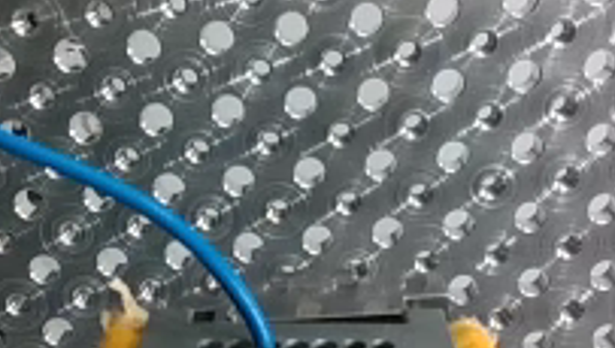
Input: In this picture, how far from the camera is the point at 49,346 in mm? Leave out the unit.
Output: 267
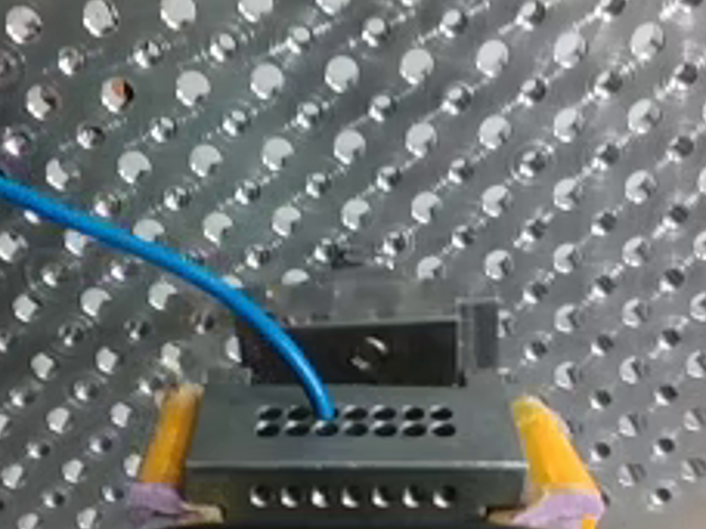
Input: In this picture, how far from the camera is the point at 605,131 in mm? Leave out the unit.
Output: 255
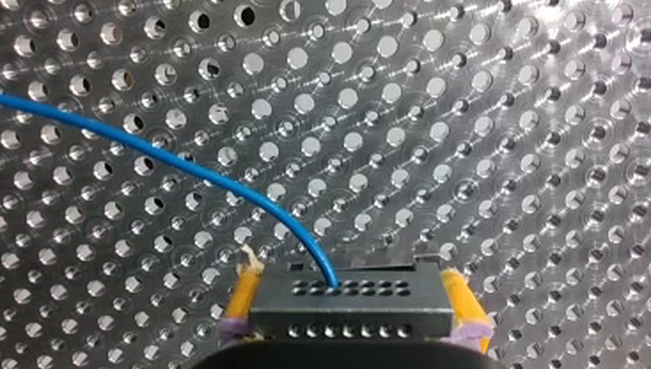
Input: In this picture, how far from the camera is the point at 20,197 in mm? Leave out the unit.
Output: 265
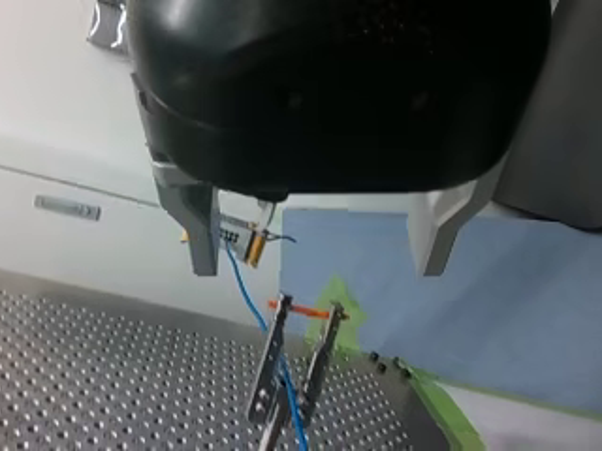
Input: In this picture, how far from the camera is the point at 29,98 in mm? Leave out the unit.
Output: 1247
